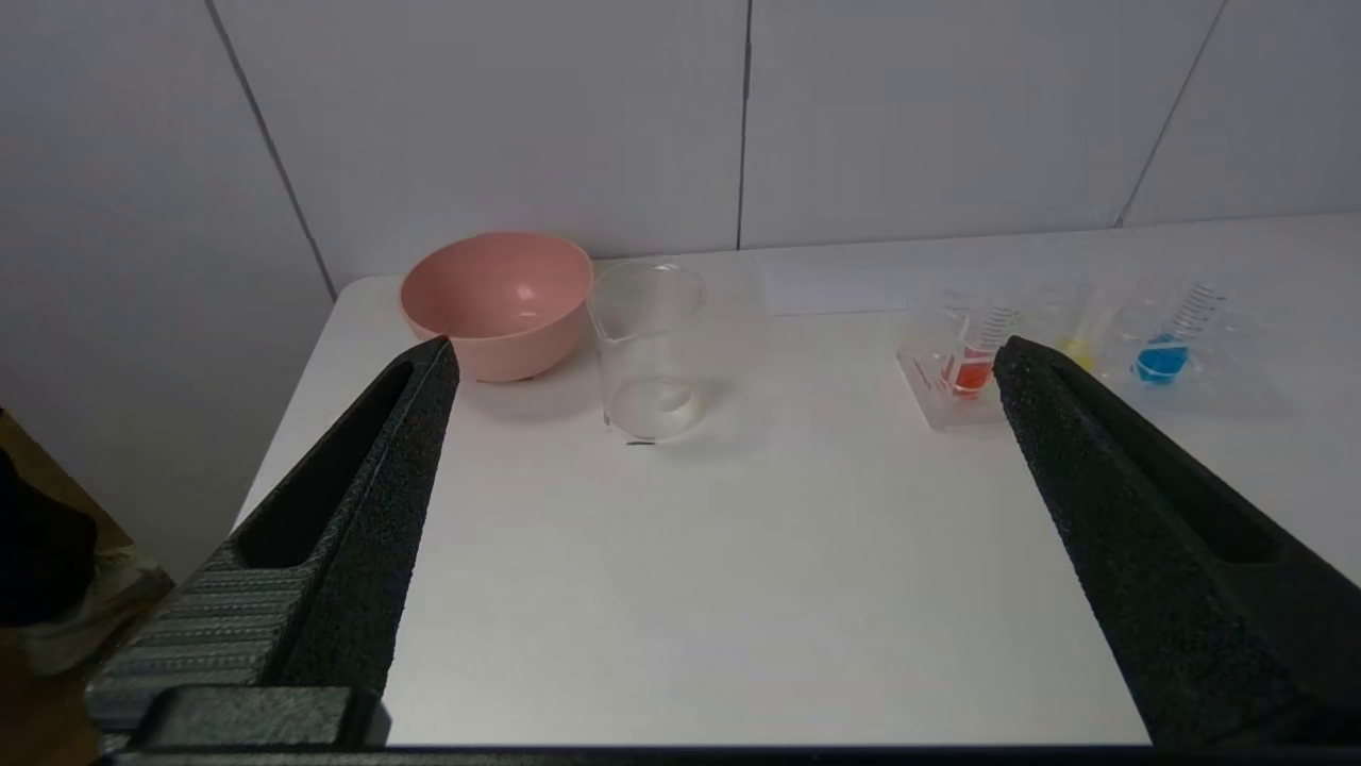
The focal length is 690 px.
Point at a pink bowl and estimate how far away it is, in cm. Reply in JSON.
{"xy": [498, 299], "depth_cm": 58.3}
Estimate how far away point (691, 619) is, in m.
0.395
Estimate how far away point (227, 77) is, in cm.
52.9
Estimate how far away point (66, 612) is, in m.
1.109
